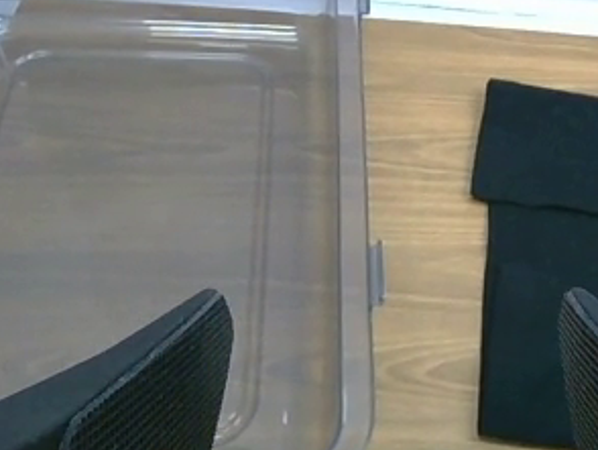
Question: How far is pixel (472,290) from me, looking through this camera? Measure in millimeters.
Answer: ~488 millimeters.

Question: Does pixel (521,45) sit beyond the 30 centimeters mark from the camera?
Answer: Yes.

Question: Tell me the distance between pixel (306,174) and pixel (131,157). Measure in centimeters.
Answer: ~11.7 centimeters.

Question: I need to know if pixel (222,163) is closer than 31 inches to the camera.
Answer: Yes.

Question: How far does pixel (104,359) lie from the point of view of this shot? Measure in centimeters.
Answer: ~11.4 centimeters.

